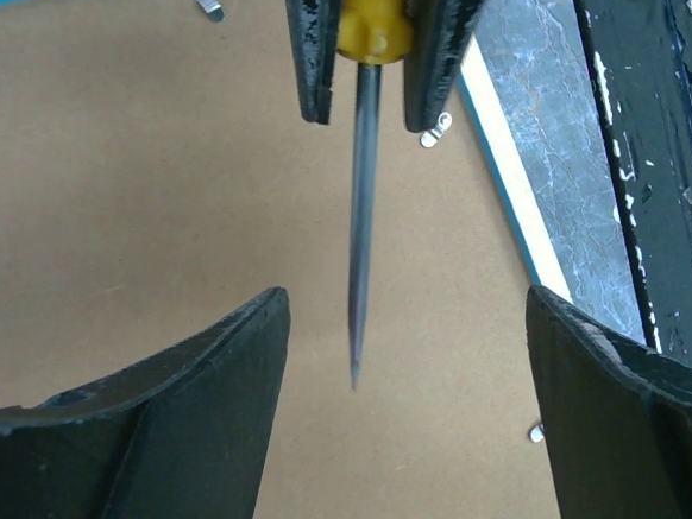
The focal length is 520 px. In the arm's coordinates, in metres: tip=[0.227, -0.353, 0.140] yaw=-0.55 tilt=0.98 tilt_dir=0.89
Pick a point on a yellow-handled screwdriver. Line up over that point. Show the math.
Yellow-handled screwdriver: at (373, 29)
Where the gripper would land: (363, 289)
Error right in the picture ≈ -0.016 m
Error up in the picture ≈ 0.050 m
Picture right, in the arm's axes = (cos(yaw), sin(yaw)) = (cos(-0.55), sin(-0.55)) = (0.853, -0.523)
Picture up, in the arm's axes = (-sin(yaw), cos(yaw)) = (0.523, 0.853)
Move = error right × picture right + error up × picture up = -0.016 × (0.853, -0.523) + 0.050 × (0.523, 0.853) = (0.013, 0.051) m
Goal = tip + move = (0.227, -0.353) + (0.013, 0.051) = (0.240, -0.302) m
Length of the move = √(0.013² + 0.051²) = 0.053 m
Lined up already (within 0.02 m)? 0.053 ≥ 0.02, so no
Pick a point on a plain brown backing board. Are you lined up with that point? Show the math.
Plain brown backing board: at (125, 183)
Where the gripper would land: (363, 289)
Error right in the picture ≈ -0.115 m
Error up in the picture ≈ 0.052 m
Picture right, in the arm's axes = (cos(yaw), sin(yaw)) = (cos(-0.55), sin(-0.55)) = (0.853, -0.523)
Picture up, in the arm's axes = (-sin(yaw), cos(yaw)) = (0.523, 0.853)
Move = error right × picture right + error up × picture up = -0.115 × (0.853, -0.523) + 0.052 × (0.523, 0.853) = (-0.071, 0.105) m
Goal = tip + move = (0.227, -0.353) + (-0.071, 0.105) = (0.156, -0.248) m
Length of the move = √((-0.071)² + 0.105²) = 0.127 m
Lined up (within 0.02 m)? 0.127 ≥ 0.02, so no
